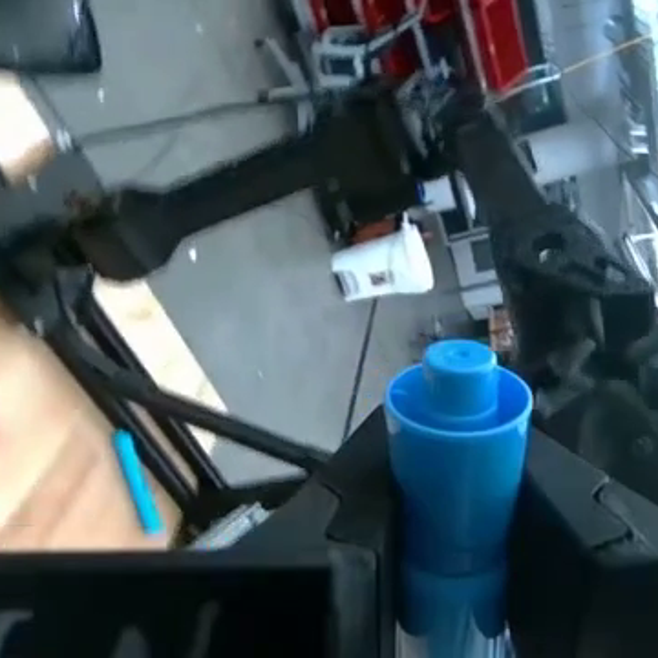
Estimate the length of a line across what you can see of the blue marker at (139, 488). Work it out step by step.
Real size: about 12.5 cm
Opposite edges: (119, 432), (155, 532)
Apparent size = sqrt((155 - 119)^2 + (532 - 432)^2) = 106 px
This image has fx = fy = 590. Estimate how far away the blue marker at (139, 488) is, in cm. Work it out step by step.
Depth = focal length * real size / apparent size = 590 * 12.5 / 106 = 69.6 cm
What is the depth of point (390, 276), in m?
4.091
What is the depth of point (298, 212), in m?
3.715
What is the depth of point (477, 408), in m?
0.073
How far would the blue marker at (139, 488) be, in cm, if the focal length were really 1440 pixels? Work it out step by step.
Depth = focal length * real size / apparent size = 1440 * 12.5 / 106 = 169.8 cm
